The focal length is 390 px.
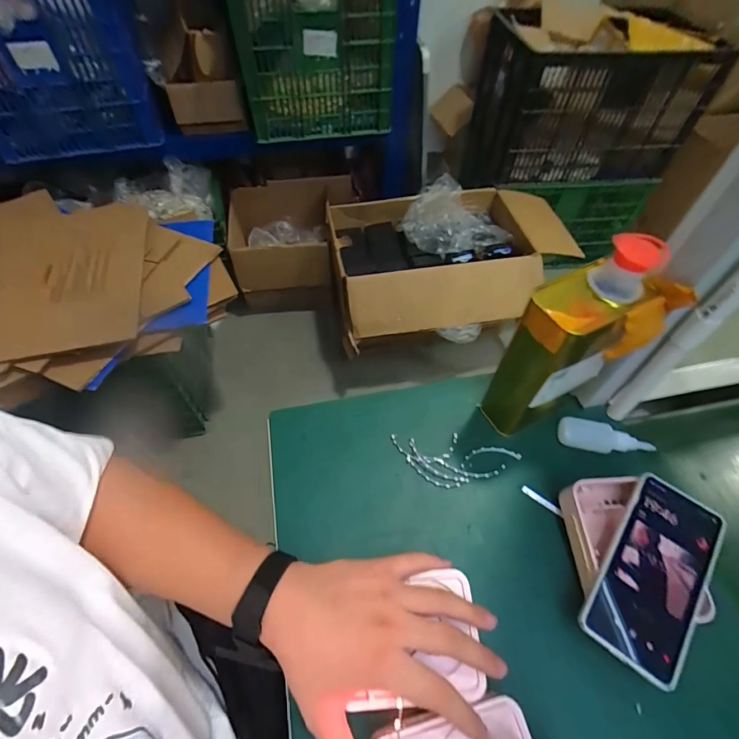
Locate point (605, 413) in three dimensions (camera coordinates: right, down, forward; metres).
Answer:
(0.306, 0.057, 0.510)

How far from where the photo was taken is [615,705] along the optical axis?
1.217 feet

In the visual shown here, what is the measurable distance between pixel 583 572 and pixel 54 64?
152.2 centimetres

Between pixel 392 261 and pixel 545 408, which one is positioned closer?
pixel 545 408

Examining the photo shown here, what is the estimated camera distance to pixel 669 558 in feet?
1.191

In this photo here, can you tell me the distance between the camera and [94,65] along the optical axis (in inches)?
40.80

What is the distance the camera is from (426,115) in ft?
4.595

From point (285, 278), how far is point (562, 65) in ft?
3.457

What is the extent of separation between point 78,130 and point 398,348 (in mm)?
1147

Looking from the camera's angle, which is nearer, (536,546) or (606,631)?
(606,631)

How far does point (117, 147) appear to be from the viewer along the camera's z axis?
1.197m

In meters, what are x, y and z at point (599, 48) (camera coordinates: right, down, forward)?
(0.644, -0.899, 1.105)

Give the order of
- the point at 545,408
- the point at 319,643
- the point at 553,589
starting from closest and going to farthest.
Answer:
the point at 319,643 → the point at 553,589 → the point at 545,408

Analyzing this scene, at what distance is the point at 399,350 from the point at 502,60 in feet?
3.163

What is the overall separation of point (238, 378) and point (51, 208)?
686 mm

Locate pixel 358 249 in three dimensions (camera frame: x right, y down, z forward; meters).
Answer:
(-0.040, -0.445, 1.458)

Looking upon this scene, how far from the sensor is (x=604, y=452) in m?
0.474

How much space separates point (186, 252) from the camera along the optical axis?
1.067 meters

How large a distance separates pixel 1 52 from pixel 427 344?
1.372 meters

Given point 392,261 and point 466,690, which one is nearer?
point 466,690

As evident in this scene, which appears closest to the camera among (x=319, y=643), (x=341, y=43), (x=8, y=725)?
(x=8, y=725)

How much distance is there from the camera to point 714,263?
0.333 m

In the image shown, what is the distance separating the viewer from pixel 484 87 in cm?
133.6
